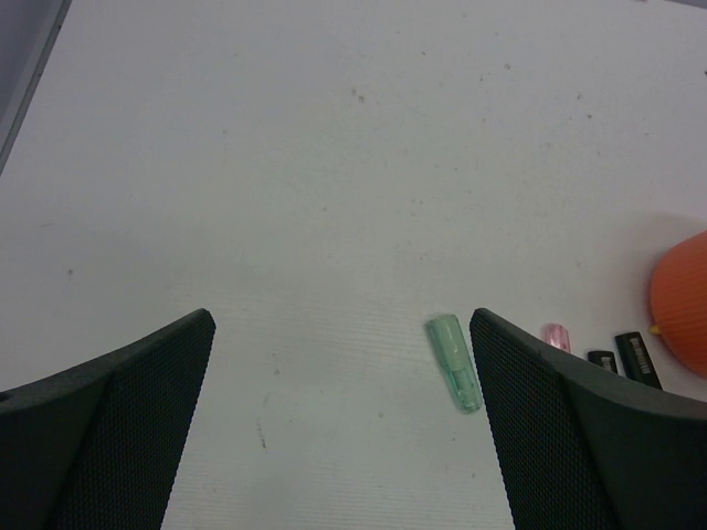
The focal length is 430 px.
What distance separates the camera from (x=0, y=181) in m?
0.372

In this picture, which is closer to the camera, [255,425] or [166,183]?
[255,425]

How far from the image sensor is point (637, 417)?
0.062 metres

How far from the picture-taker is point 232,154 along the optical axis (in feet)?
1.345

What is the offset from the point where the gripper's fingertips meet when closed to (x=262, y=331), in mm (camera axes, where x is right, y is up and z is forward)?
(-75, -29, 218)

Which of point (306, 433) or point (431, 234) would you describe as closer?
point (306, 433)

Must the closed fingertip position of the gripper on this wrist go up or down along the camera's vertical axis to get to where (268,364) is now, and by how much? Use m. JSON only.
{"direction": "down", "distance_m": 0.056}

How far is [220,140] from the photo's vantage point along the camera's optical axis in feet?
1.351

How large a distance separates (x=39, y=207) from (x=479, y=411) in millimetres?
422

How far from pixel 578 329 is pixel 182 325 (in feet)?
1.257

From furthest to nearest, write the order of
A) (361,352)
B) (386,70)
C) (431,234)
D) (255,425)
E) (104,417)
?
(386,70)
(431,234)
(361,352)
(255,425)
(104,417)

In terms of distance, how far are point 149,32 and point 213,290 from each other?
0.932 feet

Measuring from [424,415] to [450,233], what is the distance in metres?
0.170

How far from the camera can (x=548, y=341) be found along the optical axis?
1.283 ft

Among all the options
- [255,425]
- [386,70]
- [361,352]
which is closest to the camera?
[255,425]

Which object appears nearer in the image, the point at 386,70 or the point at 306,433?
the point at 306,433

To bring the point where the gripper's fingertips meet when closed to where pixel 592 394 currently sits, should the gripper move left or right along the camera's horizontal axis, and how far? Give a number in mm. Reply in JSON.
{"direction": "right", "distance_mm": 50}

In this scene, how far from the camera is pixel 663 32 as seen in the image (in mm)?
540

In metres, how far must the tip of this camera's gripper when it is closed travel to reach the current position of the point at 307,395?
0.226

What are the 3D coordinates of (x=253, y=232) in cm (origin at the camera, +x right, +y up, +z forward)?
(-9.7, 3.3, 39.0)

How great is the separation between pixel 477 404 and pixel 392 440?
0.078 meters

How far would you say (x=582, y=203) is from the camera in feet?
1.470

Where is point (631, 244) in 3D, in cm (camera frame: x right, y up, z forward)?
(28.0, 2.5, 44.1)

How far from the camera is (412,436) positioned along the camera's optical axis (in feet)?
1.173

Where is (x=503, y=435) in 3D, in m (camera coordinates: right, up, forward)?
(0.040, -0.046, 0.119)

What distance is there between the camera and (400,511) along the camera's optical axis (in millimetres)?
339

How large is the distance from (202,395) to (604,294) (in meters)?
0.383
